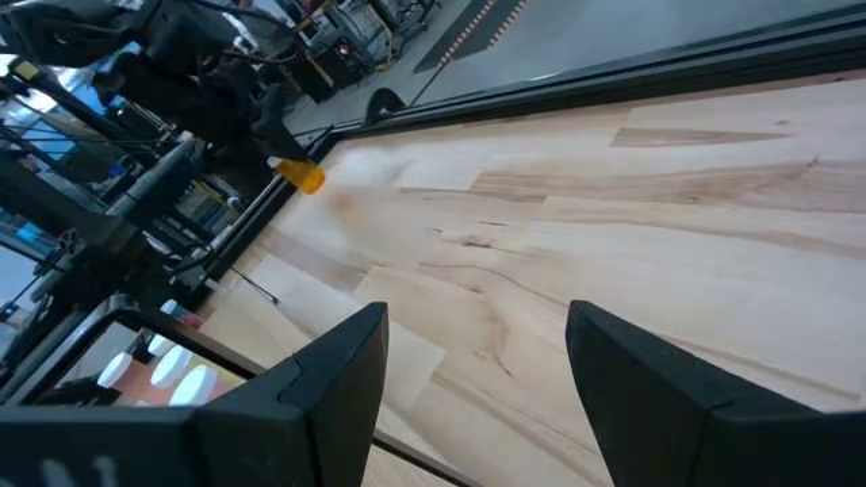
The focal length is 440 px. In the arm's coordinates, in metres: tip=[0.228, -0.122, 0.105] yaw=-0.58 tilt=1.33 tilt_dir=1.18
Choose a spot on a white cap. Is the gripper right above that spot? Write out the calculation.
White cap: at (172, 365)
Where the gripper would land: (649, 485)
Gap right in the picture ≈ -0.216 m
Gap up in the picture ≈ 0.085 m
Picture right, in the arm's axes = (cos(yaw), sin(yaw)) = (cos(-0.58), sin(-0.58)) = (0.836, -0.548)
Picture up, in the arm's axes = (-sin(yaw), cos(yaw)) = (0.548, 0.836)
Move = gap right × picture right + gap up × picture up = -0.216 × (0.836, -0.548) + 0.085 × (0.548, 0.836) = (-0.134, 0.189) m
Target = tip + move = (0.228, -0.122) + (-0.134, 0.189) = (0.094, 0.067) m
Distance to move = √((-0.134)² + 0.189²) = 0.232 m
Lined up (within 0.02 m)? 0.232 ≥ 0.02, so no
